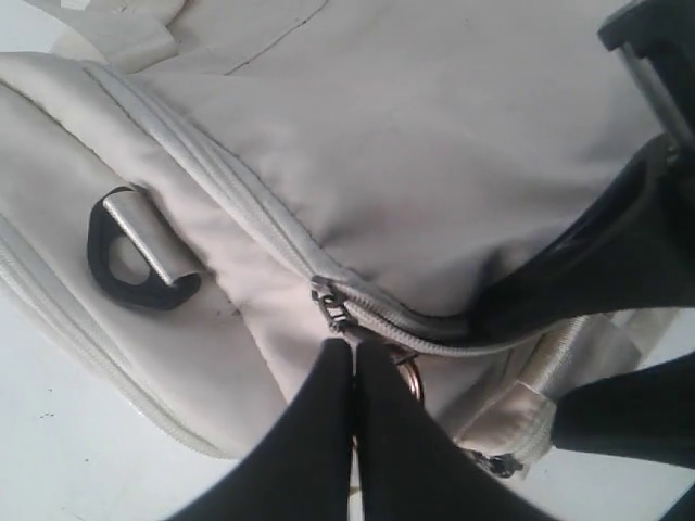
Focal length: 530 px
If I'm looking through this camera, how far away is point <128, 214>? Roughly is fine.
190 mm
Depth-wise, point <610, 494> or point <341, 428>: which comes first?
point <341, 428>
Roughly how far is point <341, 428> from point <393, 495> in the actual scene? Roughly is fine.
19 mm
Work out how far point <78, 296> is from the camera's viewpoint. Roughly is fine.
191 mm
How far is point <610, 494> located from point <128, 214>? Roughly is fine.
315 mm
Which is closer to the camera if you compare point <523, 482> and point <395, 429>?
point <395, 429>
